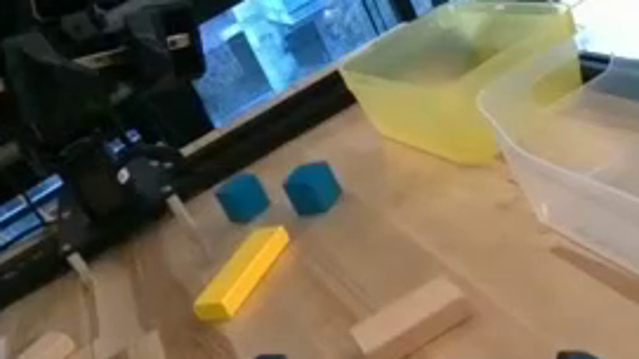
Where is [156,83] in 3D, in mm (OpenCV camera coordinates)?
(-116, -67, 564)

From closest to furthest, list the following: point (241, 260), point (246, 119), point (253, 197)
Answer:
point (241, 260)
point (253, 197)
point (246, 119)

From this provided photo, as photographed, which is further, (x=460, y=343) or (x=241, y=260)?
(x=241, y=260)

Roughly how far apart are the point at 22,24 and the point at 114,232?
240mm

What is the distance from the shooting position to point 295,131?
804 millimetres

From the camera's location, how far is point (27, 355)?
0.593 meters

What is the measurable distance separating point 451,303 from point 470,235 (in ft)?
0.277

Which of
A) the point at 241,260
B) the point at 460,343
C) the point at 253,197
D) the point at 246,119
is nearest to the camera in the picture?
the point at 460,343

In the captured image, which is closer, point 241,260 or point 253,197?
point 241,260

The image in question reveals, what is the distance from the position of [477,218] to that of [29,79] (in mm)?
320

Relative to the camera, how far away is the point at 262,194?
66.5 centimetres

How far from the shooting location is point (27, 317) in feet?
2.273

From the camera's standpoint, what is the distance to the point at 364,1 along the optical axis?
2.861m

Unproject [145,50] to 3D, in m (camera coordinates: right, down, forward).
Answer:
(-0.123, -0.090, 0.561)

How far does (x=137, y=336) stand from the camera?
55.8 centimetres

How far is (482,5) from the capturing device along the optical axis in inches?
27.31

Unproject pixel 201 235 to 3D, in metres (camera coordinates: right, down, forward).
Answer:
(-0.103, 0.050, 0.678)

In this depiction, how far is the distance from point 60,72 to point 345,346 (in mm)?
276

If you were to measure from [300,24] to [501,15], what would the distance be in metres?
2.391

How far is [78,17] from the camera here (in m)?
0.570

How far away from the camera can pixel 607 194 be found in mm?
349

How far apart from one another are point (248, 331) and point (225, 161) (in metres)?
0.320
